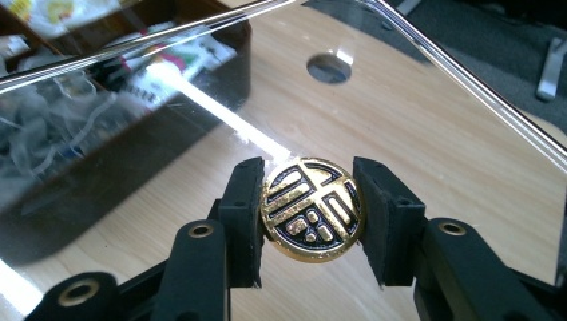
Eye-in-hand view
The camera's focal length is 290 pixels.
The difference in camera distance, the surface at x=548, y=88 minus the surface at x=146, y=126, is 1.13 metres.
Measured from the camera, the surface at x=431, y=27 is 1.49 metres away.
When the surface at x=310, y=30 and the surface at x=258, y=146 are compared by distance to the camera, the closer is the surface at x=258, y=146.
